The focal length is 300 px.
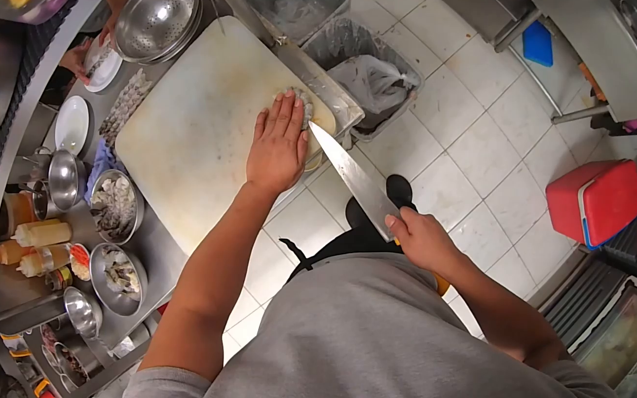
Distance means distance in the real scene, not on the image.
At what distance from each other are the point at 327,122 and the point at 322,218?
35.74 inches

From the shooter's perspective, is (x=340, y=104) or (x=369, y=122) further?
(x=369, y=122)

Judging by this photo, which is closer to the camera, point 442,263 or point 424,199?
point 442,263

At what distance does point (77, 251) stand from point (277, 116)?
0.691 m

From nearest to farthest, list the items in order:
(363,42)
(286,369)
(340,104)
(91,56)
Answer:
1. (286,369)
2. (340,104)
3. (91,56)
4. (363,42)

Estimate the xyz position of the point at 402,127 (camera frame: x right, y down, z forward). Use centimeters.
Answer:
(38.3, -32.1, 130.1)

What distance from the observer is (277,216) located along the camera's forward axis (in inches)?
54.40

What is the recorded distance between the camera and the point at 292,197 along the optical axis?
1.379 m

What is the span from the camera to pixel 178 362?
243 mm

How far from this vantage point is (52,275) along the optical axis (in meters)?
0.594

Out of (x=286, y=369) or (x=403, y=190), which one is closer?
(x=286, y=369)

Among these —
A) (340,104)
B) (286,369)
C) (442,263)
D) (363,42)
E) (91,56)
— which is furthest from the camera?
(363,42)

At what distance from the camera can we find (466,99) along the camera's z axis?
1.215m

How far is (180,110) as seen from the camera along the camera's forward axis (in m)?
0.531

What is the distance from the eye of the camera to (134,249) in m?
0.649

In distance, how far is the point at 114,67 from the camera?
593 mm

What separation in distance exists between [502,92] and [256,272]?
152.2 cm

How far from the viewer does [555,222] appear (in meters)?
1.214

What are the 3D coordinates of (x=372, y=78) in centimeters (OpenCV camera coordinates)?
(18.3, -39.7, 93.2)

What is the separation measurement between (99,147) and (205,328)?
0.614 metres

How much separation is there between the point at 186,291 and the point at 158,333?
0.060m

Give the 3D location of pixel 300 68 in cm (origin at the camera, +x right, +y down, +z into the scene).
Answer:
(-3.2, -25.2, 54.1)

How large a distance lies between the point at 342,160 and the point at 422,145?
0.932 m
